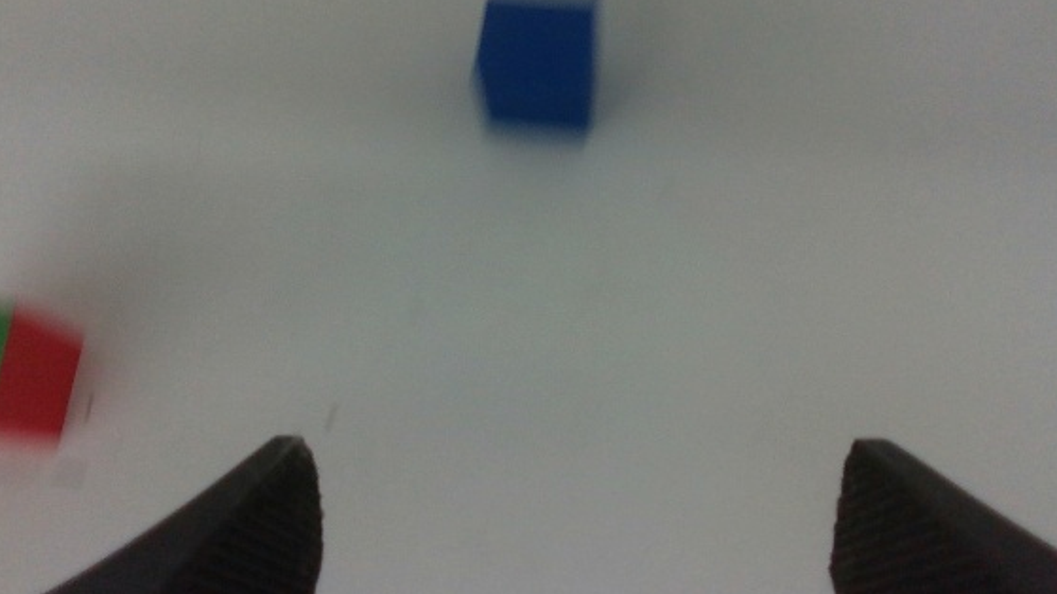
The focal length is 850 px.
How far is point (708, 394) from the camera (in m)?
0.353
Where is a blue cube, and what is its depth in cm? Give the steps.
Pixel: (539, 57)
Edge pixels: (477, 55), (596, 63)
Span in pixels = sqrt((596 - 477)**2 + (63 - 55)**2) = 119 px
Physical span ~ 5.1 cm
Distance from the camera = focal length * physical span / span in pixels = 850 * 5.1 / 119 = 36.4 cm
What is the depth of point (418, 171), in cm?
40.4
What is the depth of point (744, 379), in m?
0.354
